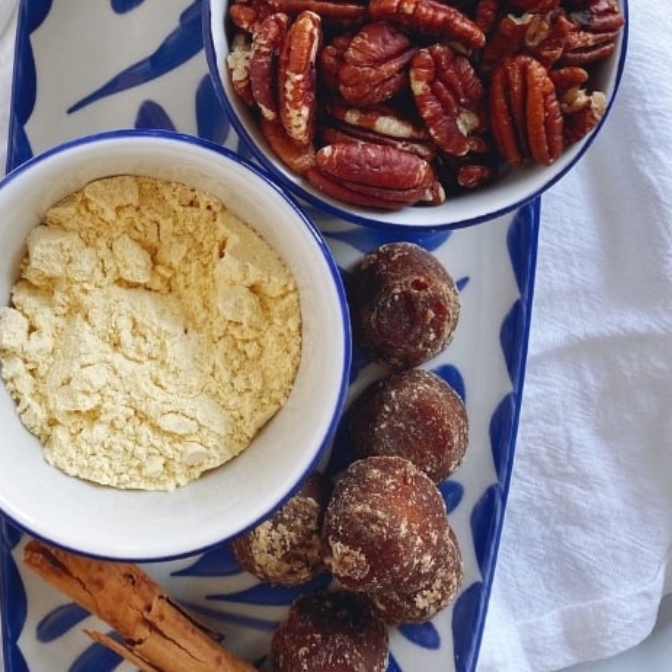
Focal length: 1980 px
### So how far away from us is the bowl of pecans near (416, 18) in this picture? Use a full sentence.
Relative to the camera, the bowl of pecans near (416, 18) sits at a depth of 0.51 meters.

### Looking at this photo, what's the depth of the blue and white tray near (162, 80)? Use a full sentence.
The distance from the camera to the blue and white tray near (162, 80) comes out to 0.58 meters.

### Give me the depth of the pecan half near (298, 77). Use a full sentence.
The distance from the camera to the pecan half near (298, 77) is 0.51 meters.

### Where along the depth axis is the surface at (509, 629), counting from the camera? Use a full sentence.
The surface at (509, 629) appears at a camera distance of 0.59 meters.

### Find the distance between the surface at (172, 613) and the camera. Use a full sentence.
In this image, the depth of the surface at (172, 613) is roughly 0.56 meters.

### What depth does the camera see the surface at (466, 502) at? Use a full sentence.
Relative to the camera, the surface at (466, 502) sits at a depth of 0.58 meters.

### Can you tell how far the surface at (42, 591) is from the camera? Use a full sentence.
The surface at (42, 591) appears at a camera distance of 0.58 meters.

